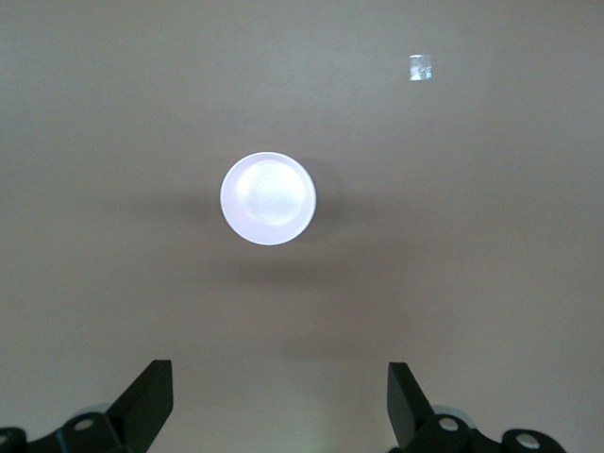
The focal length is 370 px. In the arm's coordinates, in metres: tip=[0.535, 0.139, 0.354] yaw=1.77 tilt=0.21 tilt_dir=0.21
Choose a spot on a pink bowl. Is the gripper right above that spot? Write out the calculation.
Pink bowl: at (268, 198)
Where the gripper would land: (296, 200)
Offset right in the picture ≈ -0.039 m
Offset up in the picture ≈ 0.003 m
Picture right, in the arm's axes = (cos(yaw), sin(yaw)) = (cos(1.77), sin(1.77)) = (-0.198, 0.980)
Picture up, in the arm's axes = (-sin(yaw), cos(yaw)) = (-0.980, -0.198)
Move = offset right · picture right + offset up · picture up = -0.039 · (-0.198, 0.980) + 0.003 · (-0.980, -0.198) = (0.005, -0.039) m
Target = tip + move = (0.535, 0.139) + (0.005, -0.039) = (0.540, 0.100) m
Distance to move = √(0.005² + (-0.039)²) = 0.039 m
Lined up (within 0.02 m)? 0.039 ≥ 0.02, so no
